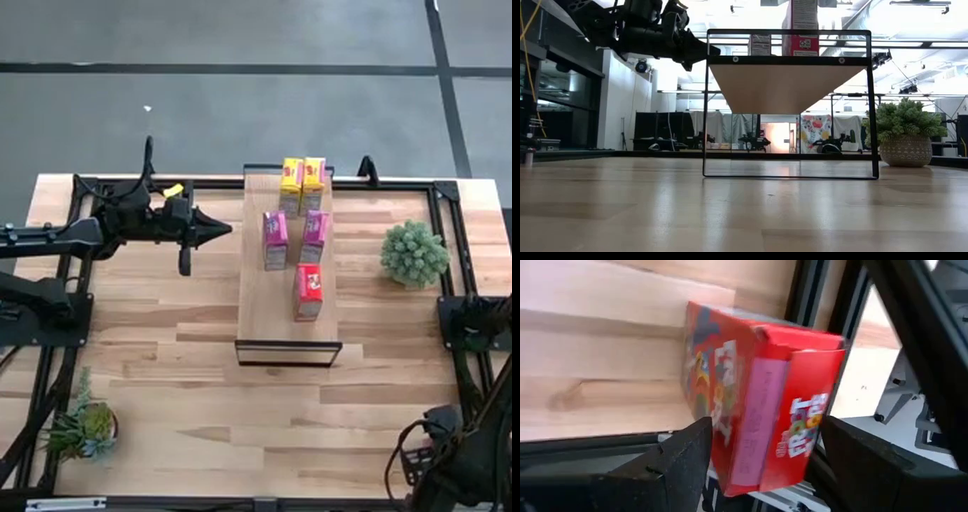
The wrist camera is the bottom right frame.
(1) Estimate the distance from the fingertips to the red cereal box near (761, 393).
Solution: 0.033 m
